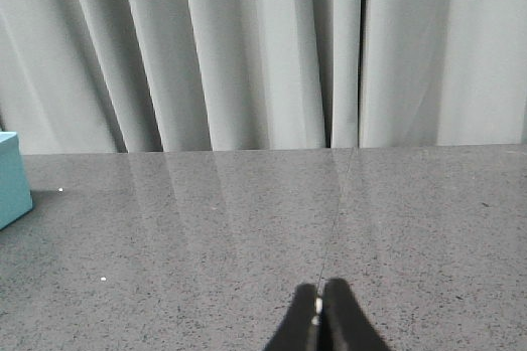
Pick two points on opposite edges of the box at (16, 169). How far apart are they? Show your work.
Real size ~ 10.5 cm
Endpoints: (16, 134), (16, 218)
Size in the image = 218 - 134 = 84 px
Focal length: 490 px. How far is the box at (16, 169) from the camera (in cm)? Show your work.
Distance = focal length * real size / size in the image = 490 * 10.5 / 84 = 61.2 cm
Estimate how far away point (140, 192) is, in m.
0.67
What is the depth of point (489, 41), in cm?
67.6
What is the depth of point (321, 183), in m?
0.65
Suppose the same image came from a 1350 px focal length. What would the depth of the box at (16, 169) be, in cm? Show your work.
Distance = focal length * real size / size in the image = 1350 * 10.5 / 84 = 168.8 cm
